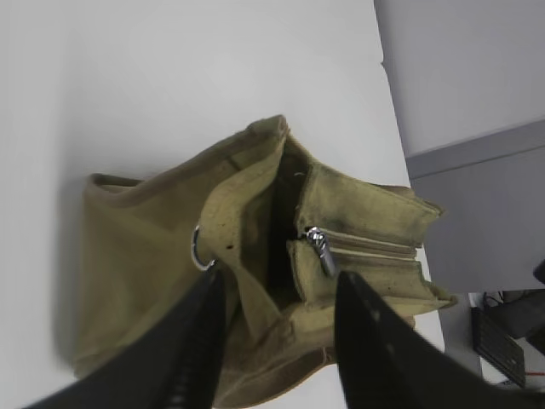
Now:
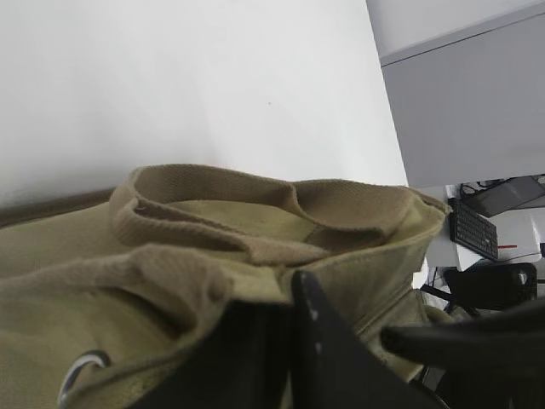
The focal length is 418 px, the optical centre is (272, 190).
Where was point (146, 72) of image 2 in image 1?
[237, 115]
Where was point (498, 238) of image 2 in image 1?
[525, 363]
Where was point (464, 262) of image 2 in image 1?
[488, 376]
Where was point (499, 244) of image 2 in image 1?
[527, 370]
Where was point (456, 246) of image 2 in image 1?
[479, 358]
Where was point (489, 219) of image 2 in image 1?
[515, 340]
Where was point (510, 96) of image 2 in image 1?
[528, 212]
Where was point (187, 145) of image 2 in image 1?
hidden
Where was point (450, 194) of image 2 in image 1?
[473, 303]
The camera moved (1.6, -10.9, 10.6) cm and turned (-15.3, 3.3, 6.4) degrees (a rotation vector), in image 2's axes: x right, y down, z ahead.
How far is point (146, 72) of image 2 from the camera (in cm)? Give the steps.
Match in image 1: (237, 115)
Lens distortion: small
Without the rotation = (237, 115) rotated by (15.3, -3.3, -6.4) degrees = (193, -4)
Shift in y = -4 - 72 = -76 px
Pixels from centre = -4 - 190 = -194 px
Depth = (focal length × move down - pixels from centre × move ahead) / shift = (418 × (-10.9) - (-194) × 10.6) / (-76) = (-4556.2 - (-2056.4)) / (-76) = -2499.8 / (-76) = 32.9 cm
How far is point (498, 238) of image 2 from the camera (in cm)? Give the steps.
Match in image 1: (525, 363)
Lens distortion: small
Without the rotation = (525, 363) rotated by (15.3, -3.3, -6.4) degrees = (489, 215)
Shift in y = 215 - 238 = -23 px
Pixels from centre = 215 - 190 = 25 px
Depth = (focal length × move down - pixels from centre × move ahead) / shift = (418 × (-10.9) - 25 × 10.6) / (-23) = (-4556.2 - 265) / (-23) = -4821.2 / (-23) = 209.6 cm
